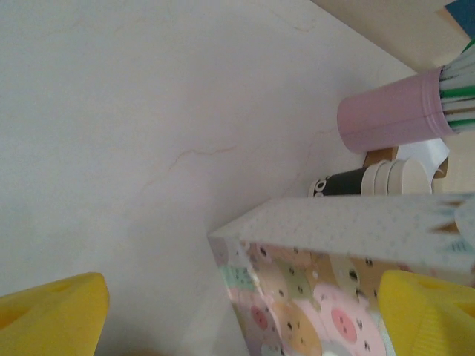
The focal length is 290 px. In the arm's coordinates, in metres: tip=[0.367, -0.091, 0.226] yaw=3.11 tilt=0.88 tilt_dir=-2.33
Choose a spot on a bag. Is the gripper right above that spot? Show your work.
Bag: at (326, 289)
Going straight down, the gripper lands at: (93, 249)
Offset right in the picture ~ 0.129 m
Offset up in the picture ~ -0.027 m
Picture right, in the arm's axes = (cos(yaw), sin(yaw)) = (cos(3.11), sin(3.11)) = (-1.000, 0.032)
Picture up, in the arm's axes = (-sin(yaw), cos(yaw)) = (-0.032, -1.000)
Move = offset right * picture right + offset up * picture up = 0.129 * (-1.000, 0.032) + (-0.027) * (-0.032, -1.000) = (-0.128, 0.031) m
New position = tip + move = (0.367, -0.091) + (-0.128, 0.031) = (0.239, -0.060) m
Length of the move = sqrt((-0.128)**2 + 0.031**2) = 0.132 m
Lined up (within 0.02 m)? 0.132 >= 0.02, so no
